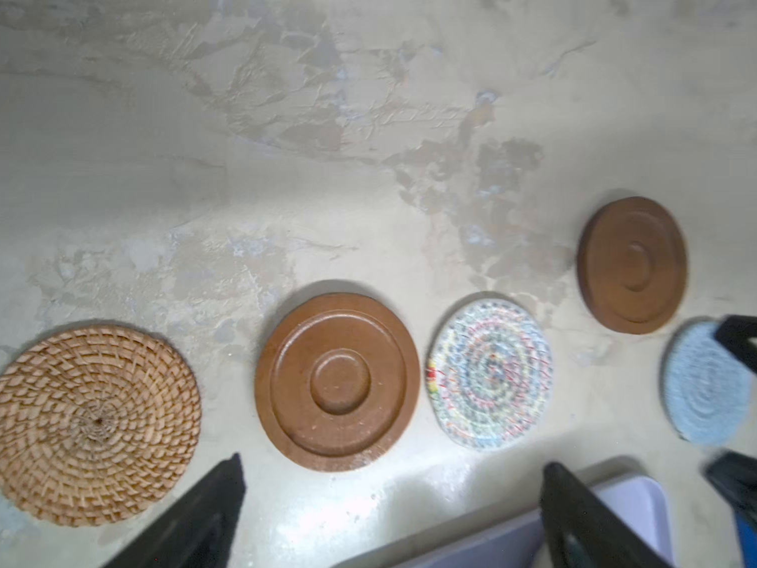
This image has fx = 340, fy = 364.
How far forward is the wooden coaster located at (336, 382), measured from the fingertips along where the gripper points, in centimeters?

10.9 centimeters more.

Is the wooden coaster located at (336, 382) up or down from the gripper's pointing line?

Go down.

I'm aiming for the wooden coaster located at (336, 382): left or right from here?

The wooden coaster located at (336, 382)? left.

